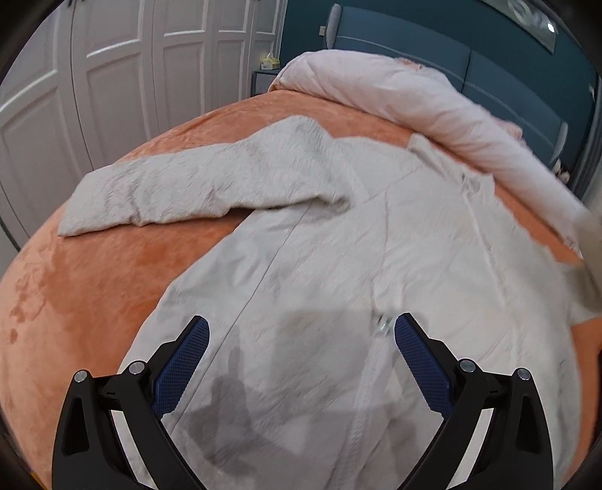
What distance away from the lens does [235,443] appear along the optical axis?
92 millimetres

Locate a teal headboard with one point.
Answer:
(451, 41)

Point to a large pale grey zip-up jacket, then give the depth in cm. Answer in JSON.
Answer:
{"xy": [376, 245], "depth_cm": 21.6}

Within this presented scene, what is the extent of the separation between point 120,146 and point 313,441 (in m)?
1.165

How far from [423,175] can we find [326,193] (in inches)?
8.73

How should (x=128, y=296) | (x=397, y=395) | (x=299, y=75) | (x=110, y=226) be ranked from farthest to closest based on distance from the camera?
(x=299, y=75) > (x=110, y=226) > (x=128, y=296) > (x=397, y=395)

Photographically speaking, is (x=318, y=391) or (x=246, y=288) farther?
(x=246, y=288)

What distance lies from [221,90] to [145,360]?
1540 mm

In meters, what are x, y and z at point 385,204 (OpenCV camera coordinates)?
(0.101, -0.059, 0.264)

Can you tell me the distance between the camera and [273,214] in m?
0.223

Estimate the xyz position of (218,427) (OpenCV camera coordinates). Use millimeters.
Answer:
(-46, 96, 96)

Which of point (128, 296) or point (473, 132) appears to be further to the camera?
point (473, 132)

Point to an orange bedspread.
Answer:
(94,271)

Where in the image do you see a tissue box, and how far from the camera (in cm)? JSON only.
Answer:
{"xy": [270, 62], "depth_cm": 130.3}

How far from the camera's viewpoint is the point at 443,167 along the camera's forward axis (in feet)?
1.195

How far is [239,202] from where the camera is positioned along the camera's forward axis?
221mm

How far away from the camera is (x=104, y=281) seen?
0.158 meters

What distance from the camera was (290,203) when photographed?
0.225 m

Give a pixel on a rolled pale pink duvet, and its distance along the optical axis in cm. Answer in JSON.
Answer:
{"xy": [414, 98], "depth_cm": 54.1}

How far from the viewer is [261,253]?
19.3cm

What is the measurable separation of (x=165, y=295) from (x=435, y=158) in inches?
18.55

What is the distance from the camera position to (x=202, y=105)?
3.500 ft
